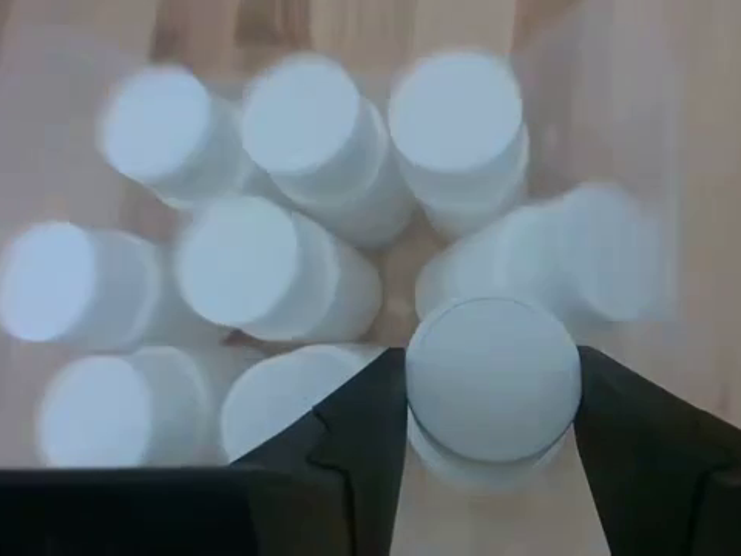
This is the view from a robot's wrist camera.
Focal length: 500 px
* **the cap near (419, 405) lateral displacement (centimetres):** left 1.5
